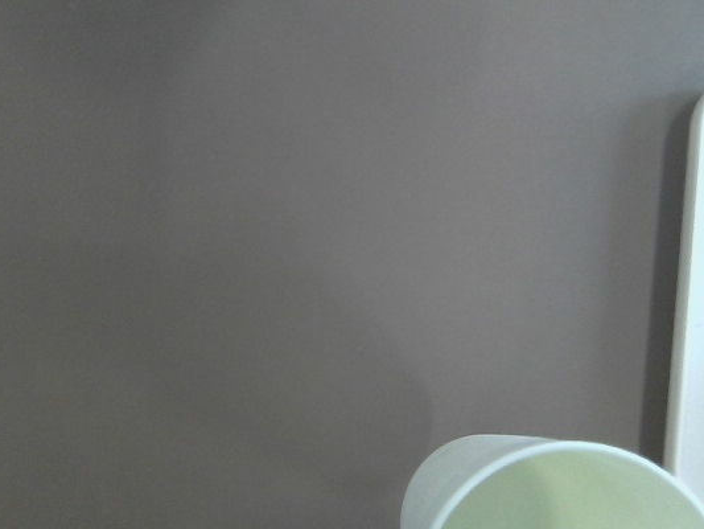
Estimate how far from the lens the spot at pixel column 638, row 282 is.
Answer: ~284 mm
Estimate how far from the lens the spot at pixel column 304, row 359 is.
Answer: ~249 mm
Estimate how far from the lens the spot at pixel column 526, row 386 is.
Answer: ~268 mm
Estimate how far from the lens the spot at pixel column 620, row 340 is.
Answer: ~279 mm
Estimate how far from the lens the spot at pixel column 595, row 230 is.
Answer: ~281 mm
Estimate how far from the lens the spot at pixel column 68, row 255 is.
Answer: ~234 mm
